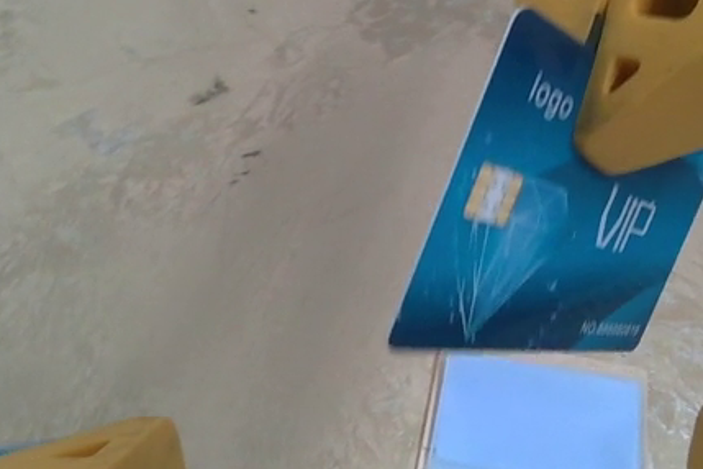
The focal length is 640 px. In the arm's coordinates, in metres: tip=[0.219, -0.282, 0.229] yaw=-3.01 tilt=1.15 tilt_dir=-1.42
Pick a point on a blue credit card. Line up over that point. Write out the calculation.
Blue credit card: pixel (554, 215)
Going straight down, the gripper lands: below the image
Gap right in the image ~ 0.022 m
Gap up in the image ~ 0.035 m
Image right, in the arm's axes = (cos(yaw), sin(yaw)) = (cos(-3.01), sin(-3.01)) = (-0.991, -0.131)
Image up, in the arm's axes = (-sin(yaw), cos(yaw)) = (0.131, -0.991)
Move = gap right * image right + gap up * image up = 0.022 * (-0.991, -0.131) + 0.035 * (0.131, -0.991) = (-0.017, -0.038) m
Goal = tip + move = (0.219, -0.282) + (-0.017, -0.038) = (0.202, -0.320) m
Length of the move = sqrt((-0.017)**2 + (-0.038)**2) = 0.042 m
Already lined up (within 0.02 m)? 0.042 >= 0.02, so no
